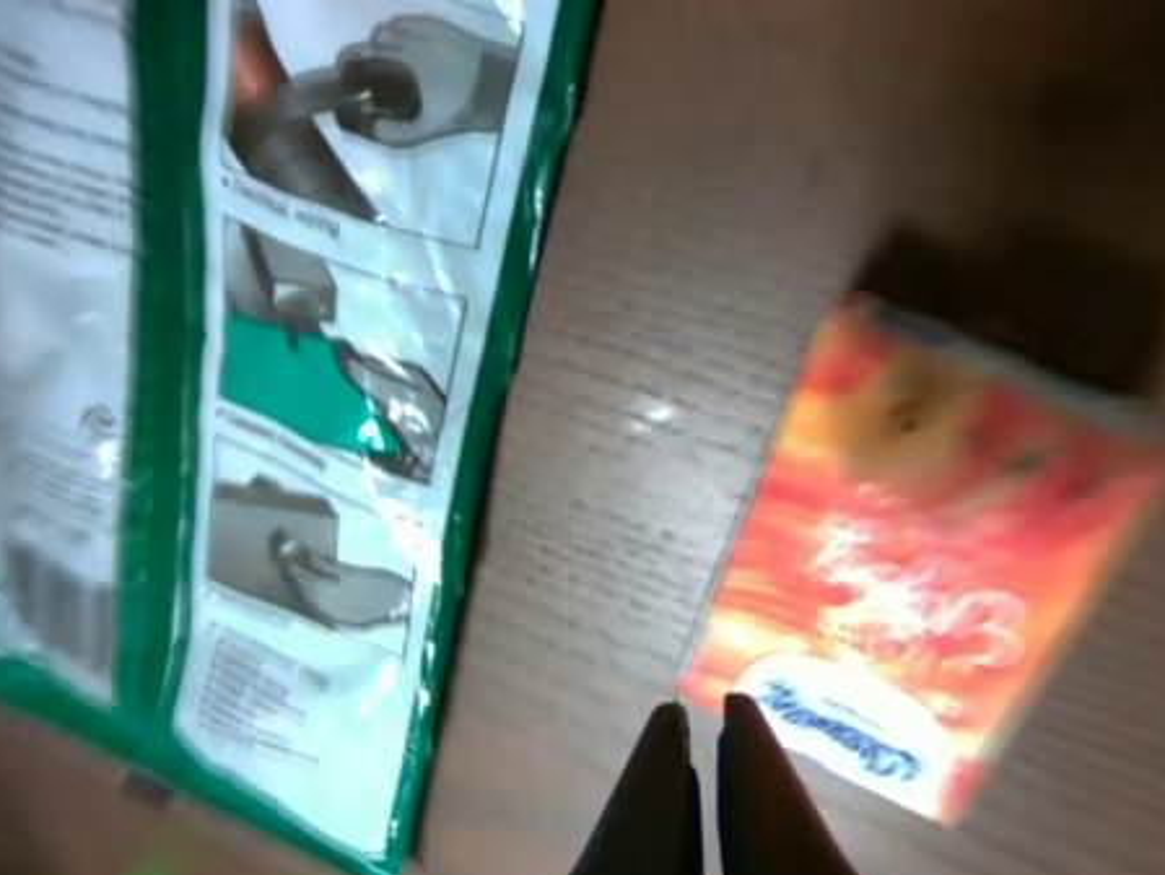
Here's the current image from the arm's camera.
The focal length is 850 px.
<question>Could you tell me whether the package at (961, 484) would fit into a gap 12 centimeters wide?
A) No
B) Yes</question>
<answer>B) Yes</answer>
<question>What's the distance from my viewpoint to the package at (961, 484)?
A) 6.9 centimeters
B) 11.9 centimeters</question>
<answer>B) 11.9 centimeters</answer>
